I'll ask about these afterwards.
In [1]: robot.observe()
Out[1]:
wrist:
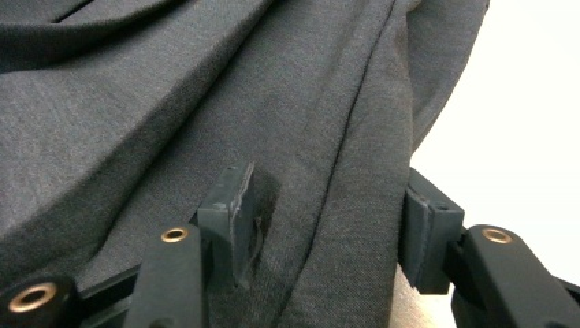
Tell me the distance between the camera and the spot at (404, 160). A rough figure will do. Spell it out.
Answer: Nine centimetres.
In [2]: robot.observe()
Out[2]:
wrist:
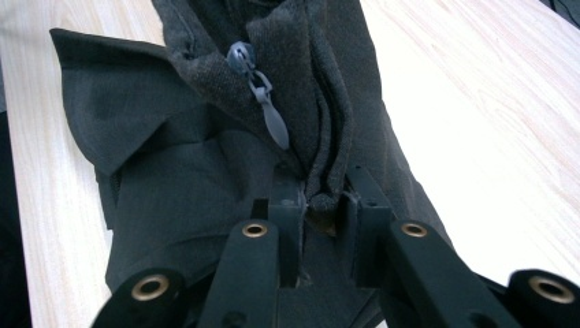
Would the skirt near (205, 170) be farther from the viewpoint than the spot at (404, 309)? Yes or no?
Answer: Yes.
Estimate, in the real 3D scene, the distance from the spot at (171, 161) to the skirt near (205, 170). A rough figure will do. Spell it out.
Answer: Three centimetres.
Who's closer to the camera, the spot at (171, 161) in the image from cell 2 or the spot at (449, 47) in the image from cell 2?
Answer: The spot at (171, 161) in the image from cell 2.
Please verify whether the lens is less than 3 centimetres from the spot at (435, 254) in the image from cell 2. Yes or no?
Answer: No.
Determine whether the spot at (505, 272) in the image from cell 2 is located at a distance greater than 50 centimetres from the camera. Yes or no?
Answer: No.
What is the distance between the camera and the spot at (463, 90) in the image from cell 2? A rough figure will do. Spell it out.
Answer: Thirty centimetres.
